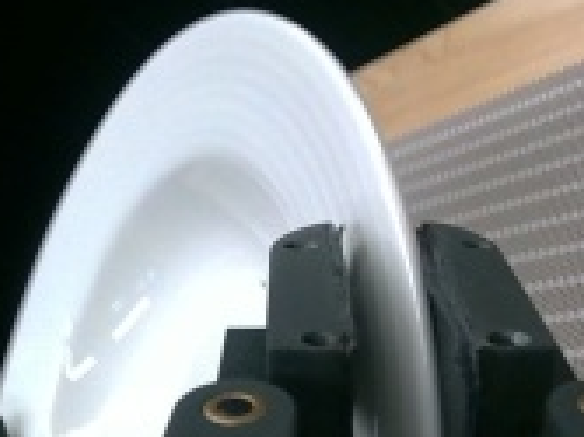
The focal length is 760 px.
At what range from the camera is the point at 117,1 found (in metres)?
1.371

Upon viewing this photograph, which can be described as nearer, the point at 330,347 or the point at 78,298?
the point at 330,347

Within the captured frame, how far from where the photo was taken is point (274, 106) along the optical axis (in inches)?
5.85

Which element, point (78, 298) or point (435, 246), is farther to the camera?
point (78, 298)

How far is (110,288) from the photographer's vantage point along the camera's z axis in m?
0.230

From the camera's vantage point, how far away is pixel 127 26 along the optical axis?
1.381 m

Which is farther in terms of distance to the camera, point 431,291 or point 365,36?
point 365,36

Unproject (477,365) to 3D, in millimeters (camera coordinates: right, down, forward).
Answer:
(18, 15, 74)

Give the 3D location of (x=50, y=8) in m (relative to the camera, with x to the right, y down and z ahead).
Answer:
(-0.405, -0.353, 1.304)

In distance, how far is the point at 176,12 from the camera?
1436mm

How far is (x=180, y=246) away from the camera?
211 mm

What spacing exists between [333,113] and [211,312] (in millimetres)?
99

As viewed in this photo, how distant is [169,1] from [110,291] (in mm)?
1281

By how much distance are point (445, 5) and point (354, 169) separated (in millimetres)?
1407

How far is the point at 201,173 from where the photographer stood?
0.630 ft

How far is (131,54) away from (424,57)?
107.5 cm

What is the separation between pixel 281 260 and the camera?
0.310 feet

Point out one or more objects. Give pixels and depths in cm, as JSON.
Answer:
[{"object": "plate", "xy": [190, 298], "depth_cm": 20.9}]
